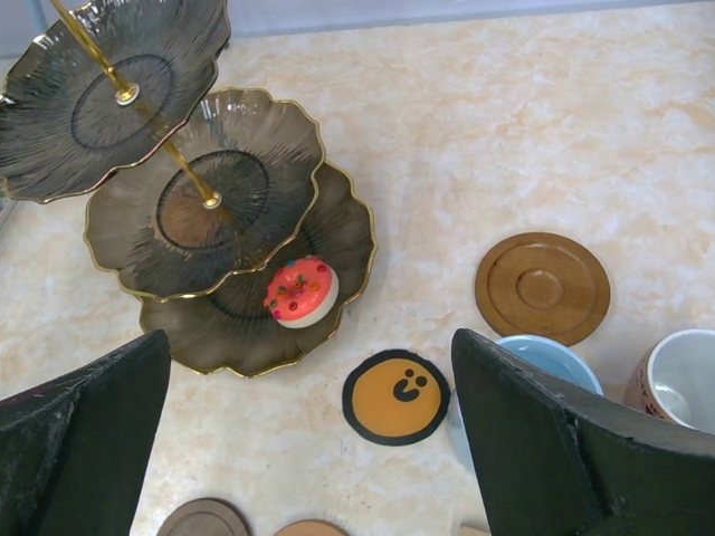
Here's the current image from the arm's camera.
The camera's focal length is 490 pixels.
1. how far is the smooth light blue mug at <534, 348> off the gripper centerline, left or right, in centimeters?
Approximately 15.2 cm right.
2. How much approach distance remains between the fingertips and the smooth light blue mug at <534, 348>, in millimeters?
Roughly 94 mm.
